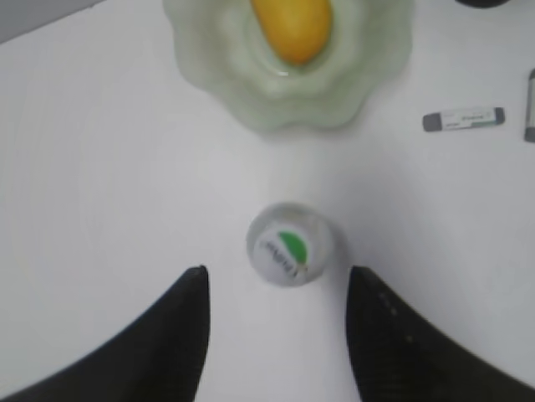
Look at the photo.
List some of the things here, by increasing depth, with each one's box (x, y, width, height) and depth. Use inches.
- white round container: [247, 204, 88, 83], 8.1 in
- pale green scalloped bowl: [163, 0, 250, 131], 14.9 in

